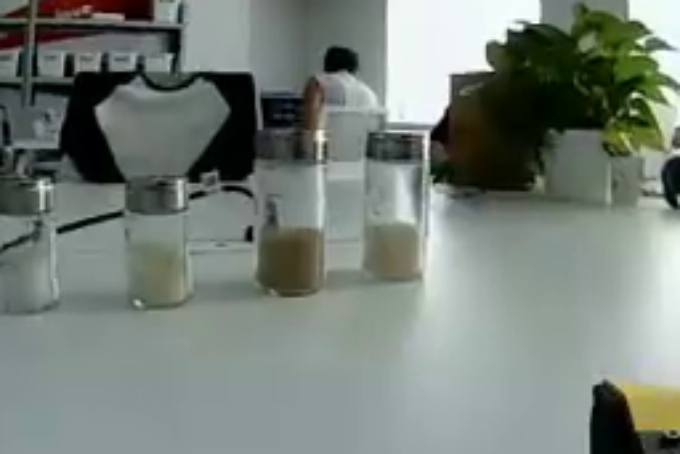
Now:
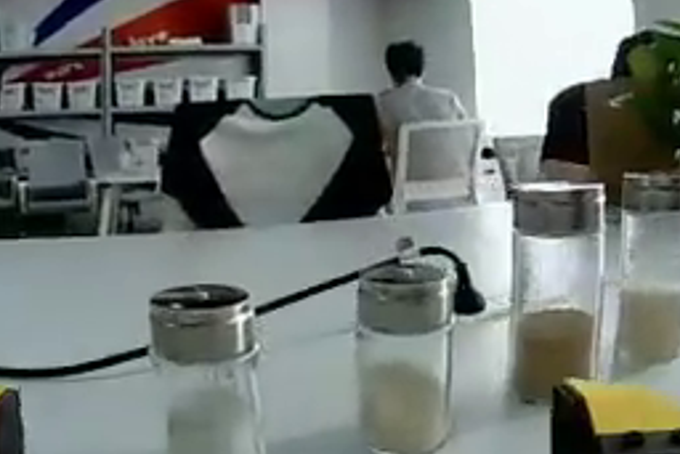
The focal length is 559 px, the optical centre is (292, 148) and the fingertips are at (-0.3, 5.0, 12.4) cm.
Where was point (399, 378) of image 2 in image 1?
[151, 247]
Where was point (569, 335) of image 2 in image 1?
[299, 242]
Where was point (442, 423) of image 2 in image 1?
[183, 284]
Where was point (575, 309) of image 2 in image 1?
[303, 223]
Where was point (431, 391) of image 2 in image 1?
[176, 261]
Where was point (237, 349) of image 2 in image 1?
[41, 207]
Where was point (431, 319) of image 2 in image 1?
[175, 208]
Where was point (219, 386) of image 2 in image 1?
[28, 232]
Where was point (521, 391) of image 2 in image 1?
[263, 282]
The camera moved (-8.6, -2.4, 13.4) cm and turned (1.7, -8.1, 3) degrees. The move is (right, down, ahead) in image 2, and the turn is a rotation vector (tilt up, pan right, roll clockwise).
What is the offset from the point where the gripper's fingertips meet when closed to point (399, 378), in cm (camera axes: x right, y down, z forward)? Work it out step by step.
In image 1: (151, 247)
Lens distortion: too large to triangulate
Depth ≈ 23.0 cm
Right of the camera ≈ 4.8 cm
Down from the camera ≈ 10.2 cm
Offset = (right, down, depth) − fingertips = (4.8, 10.2, 23.0) − (-0.3, 5.0, 12.4) = (5.1, 5.2, 10.6) cm
Would the fingertips close on that exact spot? no
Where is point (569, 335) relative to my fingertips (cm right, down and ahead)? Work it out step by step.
In image 1: (299, 242)
Lens distortion: too large to triangulate
Depth ≈ 25.9 cm
Right of the camera ≈ 14.7 cm
Down from the camera ≈ 10.0 cm
Offset = (right, down, depth) − fingertips = (14.7, 10.0, 25.9) − (-0.3, 5.0, 12.4) = (15.0, 5.0, 13.5) cm
Would the fingertips close on that exact spot? no
